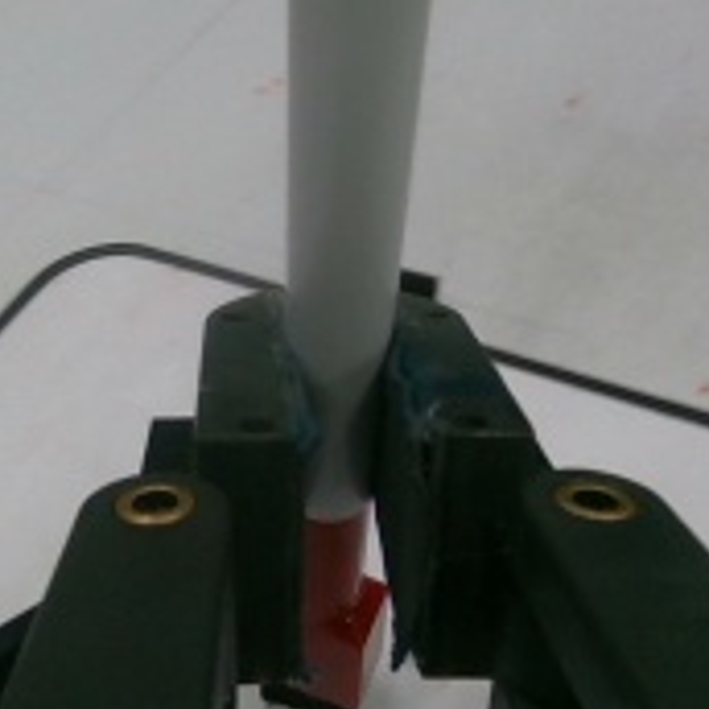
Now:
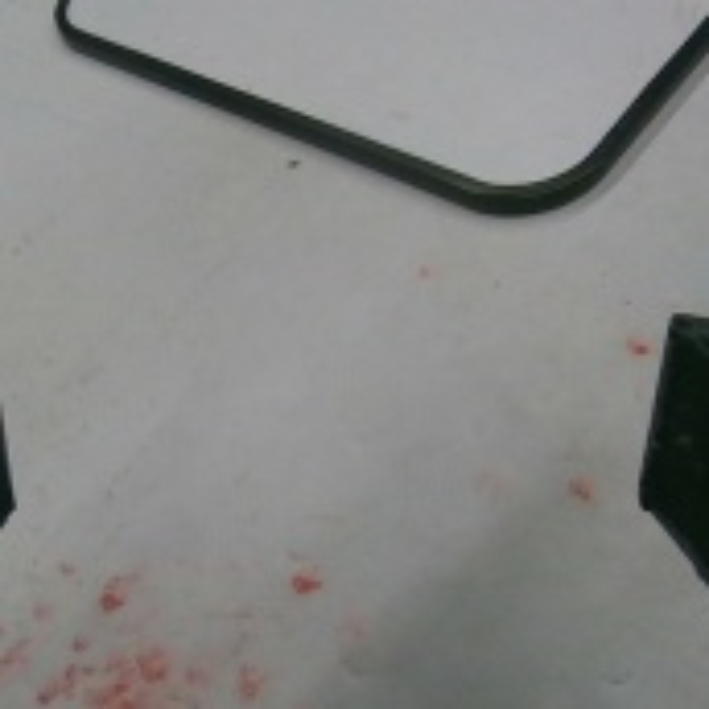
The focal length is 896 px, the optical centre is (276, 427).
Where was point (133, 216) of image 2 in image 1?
out of view
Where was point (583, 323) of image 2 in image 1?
out of view
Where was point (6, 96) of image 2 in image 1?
out of view
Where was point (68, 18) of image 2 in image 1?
out of view
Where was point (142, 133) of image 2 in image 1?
out of view
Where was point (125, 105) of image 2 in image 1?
out of view
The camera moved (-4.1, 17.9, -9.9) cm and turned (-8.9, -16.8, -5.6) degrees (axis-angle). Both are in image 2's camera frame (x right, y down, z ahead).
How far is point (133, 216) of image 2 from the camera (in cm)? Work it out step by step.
Match in image 1: out of view, so can't triangulate
Estimated depth ≈ 19.6 cm
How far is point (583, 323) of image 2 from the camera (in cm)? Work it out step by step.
Match in image 1: out of view, so can't triangulate
Estimated depth ≈ 15.5 cm
